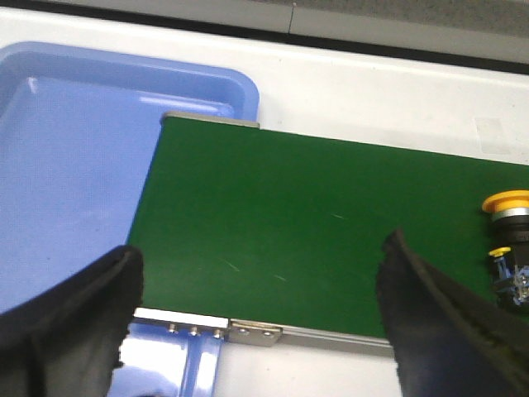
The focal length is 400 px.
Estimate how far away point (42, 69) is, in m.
0.40
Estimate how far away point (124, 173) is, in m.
0.37
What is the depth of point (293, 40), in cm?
48.2
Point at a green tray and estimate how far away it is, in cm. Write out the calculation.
Position in the image: (261, 225)
Endpoints: (139, 207), (485, 259)
Size in the image = sqrt((485 - 139)^2 + (259 - 207)^2) = 350 px
True size ≈ 24.8 cm
Depth = focal length * true size / size in the image = 400 * 24.8 / 350 = 28.3 cm
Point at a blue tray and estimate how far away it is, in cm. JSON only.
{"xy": [81, 109], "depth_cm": 39.4}
